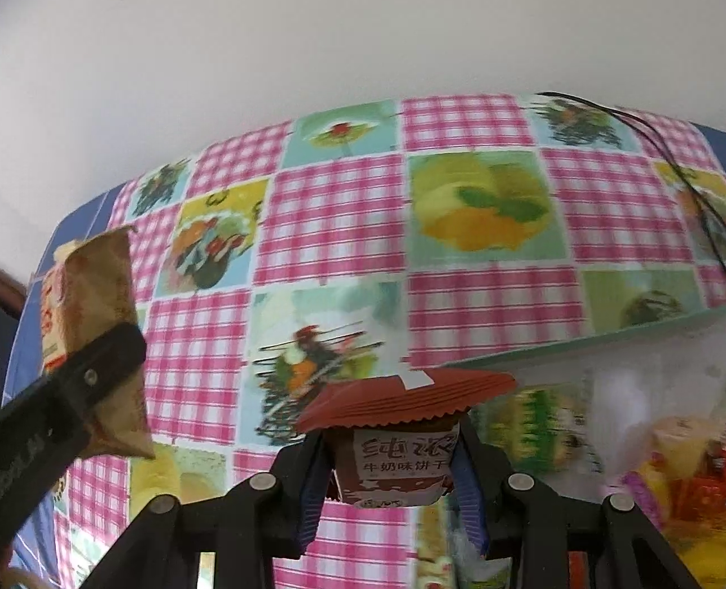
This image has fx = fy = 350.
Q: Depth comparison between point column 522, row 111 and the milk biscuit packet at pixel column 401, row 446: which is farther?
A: point column 522, row 111
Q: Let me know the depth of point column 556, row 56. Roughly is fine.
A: around 26 cm
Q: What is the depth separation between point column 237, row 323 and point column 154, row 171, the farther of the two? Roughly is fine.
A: around 15 cm
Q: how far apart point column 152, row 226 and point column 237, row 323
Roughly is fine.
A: around 21 cm
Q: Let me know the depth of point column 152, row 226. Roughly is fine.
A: around 35 cm
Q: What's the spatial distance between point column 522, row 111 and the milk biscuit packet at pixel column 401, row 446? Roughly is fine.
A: around 34 cm
